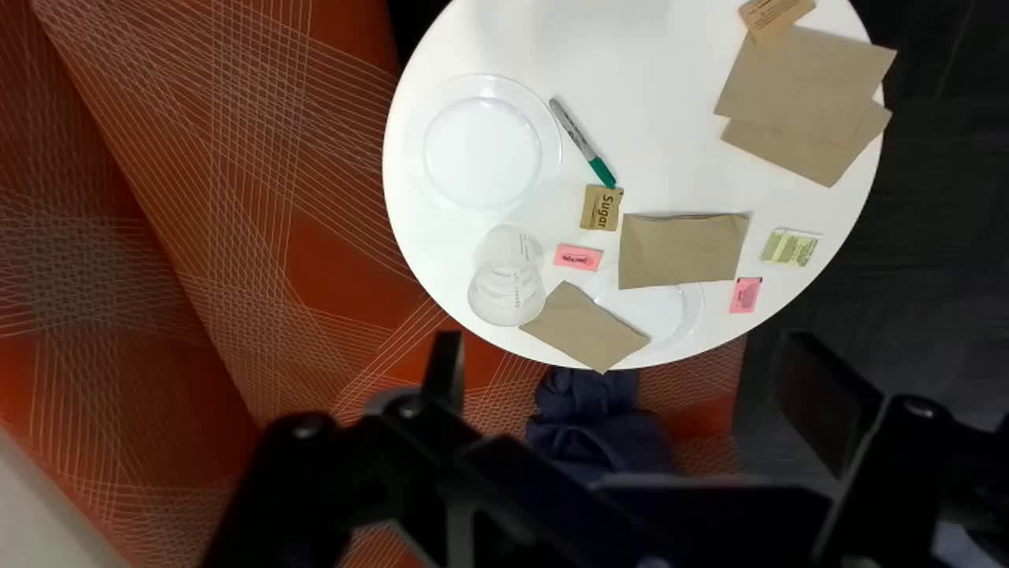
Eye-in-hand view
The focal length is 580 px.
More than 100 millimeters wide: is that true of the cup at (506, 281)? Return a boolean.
False
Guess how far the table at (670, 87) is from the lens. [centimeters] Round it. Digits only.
65
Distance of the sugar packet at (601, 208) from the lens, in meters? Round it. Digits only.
0.74
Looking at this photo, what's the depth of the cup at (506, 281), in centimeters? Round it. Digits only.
71
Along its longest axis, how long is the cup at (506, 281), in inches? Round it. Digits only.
5
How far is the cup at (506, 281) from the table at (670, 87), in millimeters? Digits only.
291
